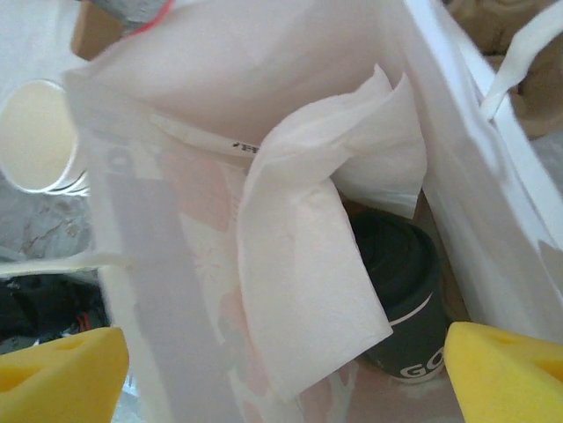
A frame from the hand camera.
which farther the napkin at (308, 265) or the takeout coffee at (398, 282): takeout coffee
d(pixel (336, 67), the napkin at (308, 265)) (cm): 10
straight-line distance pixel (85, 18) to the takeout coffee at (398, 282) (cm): 44
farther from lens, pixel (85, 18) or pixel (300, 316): pixel (85, 18)
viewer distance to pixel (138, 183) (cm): 14
